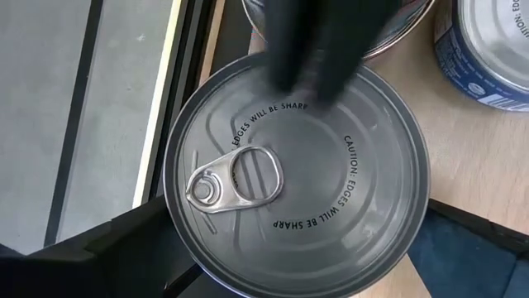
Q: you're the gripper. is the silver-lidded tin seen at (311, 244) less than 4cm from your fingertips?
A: yes
